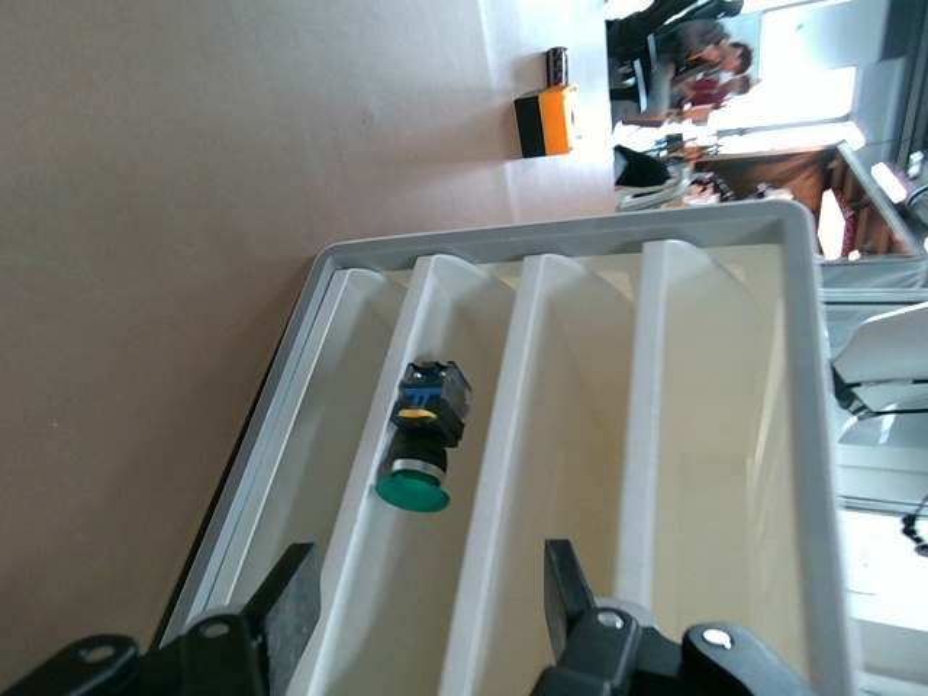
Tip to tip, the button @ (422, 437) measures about 3.1 inches.
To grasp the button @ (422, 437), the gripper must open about 1.4 inches.
